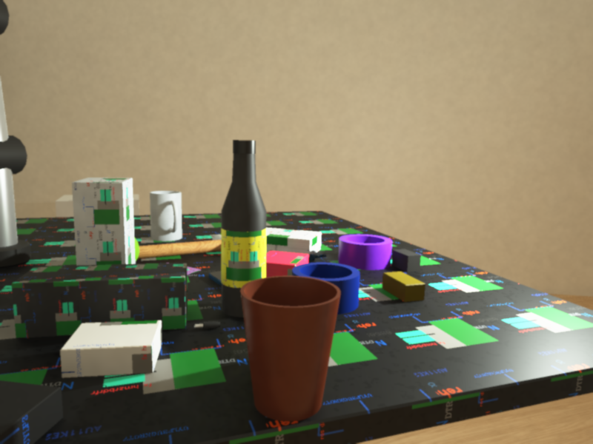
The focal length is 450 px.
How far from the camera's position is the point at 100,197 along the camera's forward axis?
61.1 cm

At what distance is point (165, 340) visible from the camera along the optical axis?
1.689ft

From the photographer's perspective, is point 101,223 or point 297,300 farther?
point 101,223

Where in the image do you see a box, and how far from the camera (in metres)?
(112,349), 0.429 metres

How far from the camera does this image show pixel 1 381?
36.6 centimetres

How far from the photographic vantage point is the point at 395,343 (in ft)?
1.706

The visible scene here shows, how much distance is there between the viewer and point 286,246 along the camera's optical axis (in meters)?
0.924

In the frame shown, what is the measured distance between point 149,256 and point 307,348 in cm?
60.0

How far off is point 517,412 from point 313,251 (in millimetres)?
1662

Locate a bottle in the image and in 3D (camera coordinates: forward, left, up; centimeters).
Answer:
[242, 229], at (57.0, 7.0, -1.0)

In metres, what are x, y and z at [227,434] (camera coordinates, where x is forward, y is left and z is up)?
(0.350, 0.054, -0.167)

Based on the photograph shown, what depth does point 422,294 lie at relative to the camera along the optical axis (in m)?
0.669

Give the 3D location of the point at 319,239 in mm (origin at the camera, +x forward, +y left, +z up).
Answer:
(983, -51, -38)

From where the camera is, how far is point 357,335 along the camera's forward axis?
1.772ft

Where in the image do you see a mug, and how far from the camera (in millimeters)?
[165, 215], 1033 millimeters

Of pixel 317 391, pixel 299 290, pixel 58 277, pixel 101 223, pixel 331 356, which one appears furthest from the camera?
pixel 101 223

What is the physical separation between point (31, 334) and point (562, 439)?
208.1cm

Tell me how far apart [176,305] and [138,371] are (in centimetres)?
11.2

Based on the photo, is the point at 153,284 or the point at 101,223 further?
the point at 101,223

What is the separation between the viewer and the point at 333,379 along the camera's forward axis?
43.5 cm
